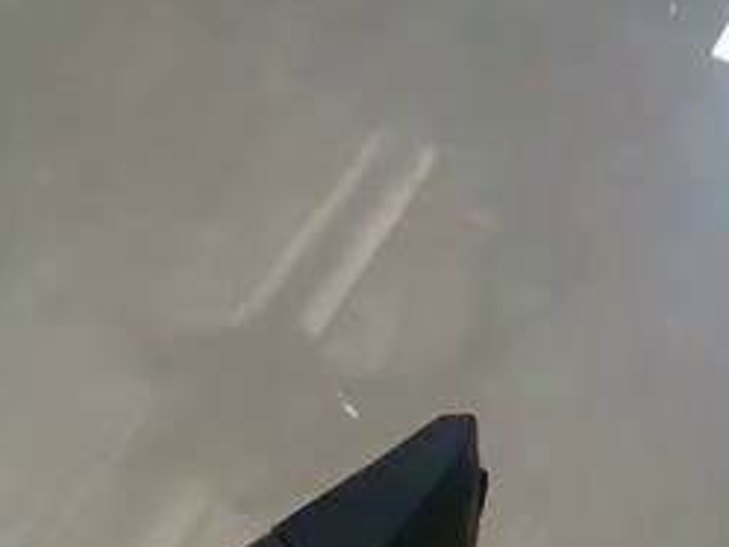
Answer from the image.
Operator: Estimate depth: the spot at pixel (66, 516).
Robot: 24 cm
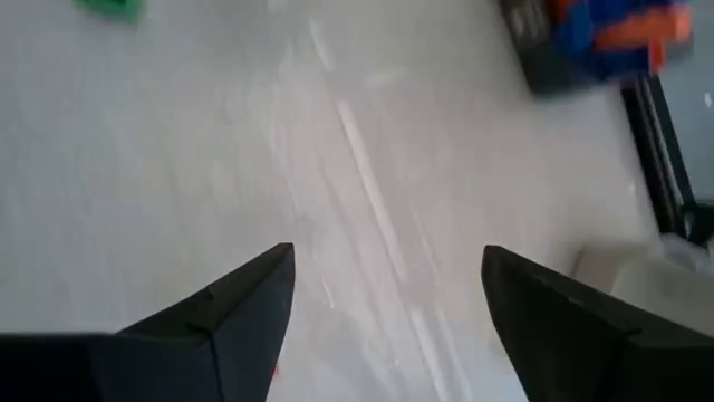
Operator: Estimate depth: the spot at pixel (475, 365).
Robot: 39 cm
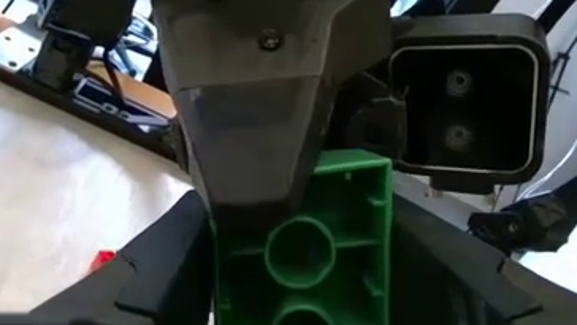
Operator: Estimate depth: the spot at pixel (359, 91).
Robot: 16 cm
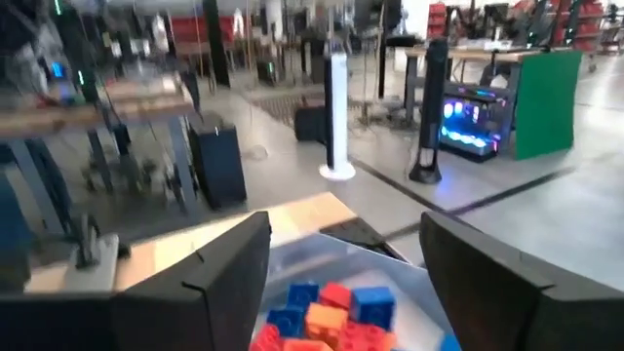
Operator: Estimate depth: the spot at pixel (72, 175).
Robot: 237 cm
